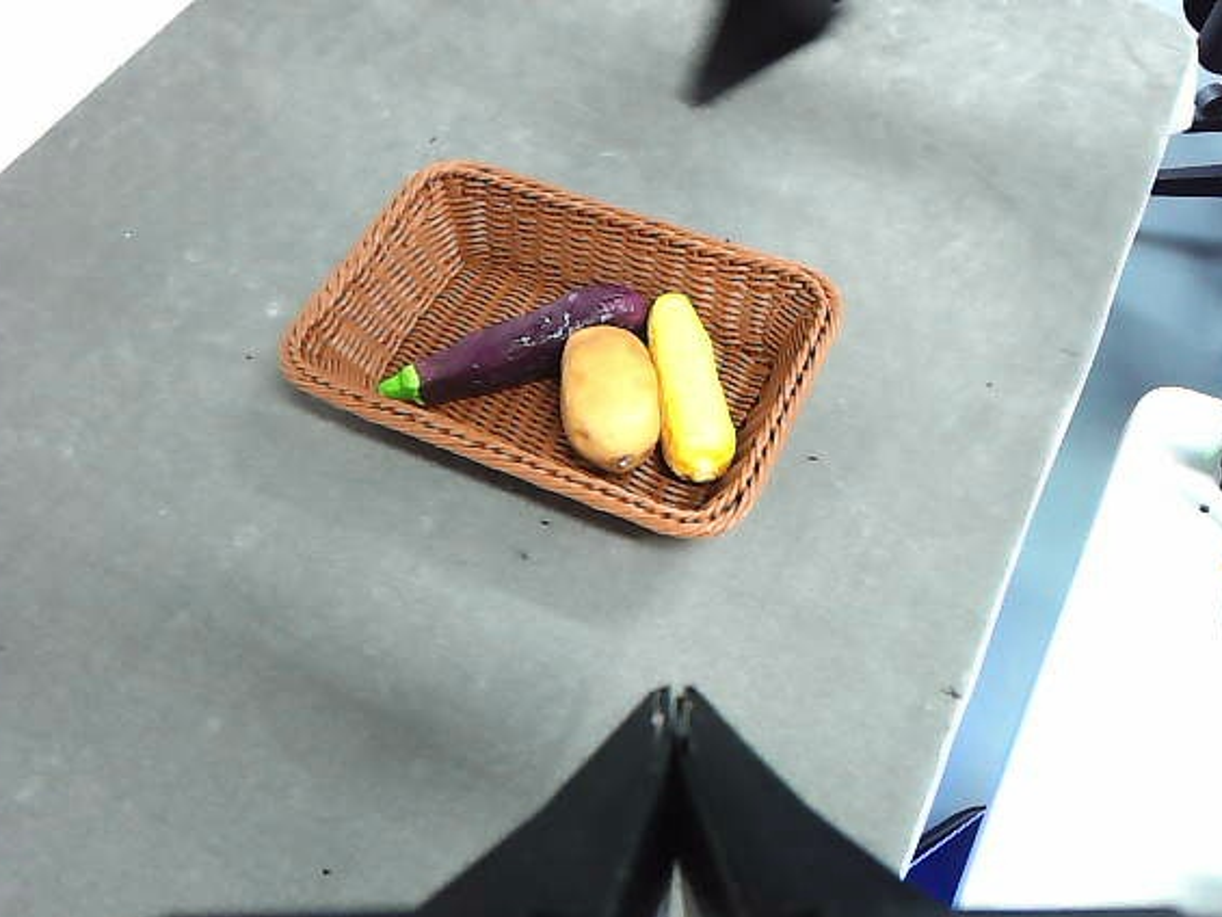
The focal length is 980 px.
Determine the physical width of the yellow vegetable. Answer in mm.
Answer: Around 37 mm across.
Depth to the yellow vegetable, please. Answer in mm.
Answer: Roughly 559 mm from the viewpoint.
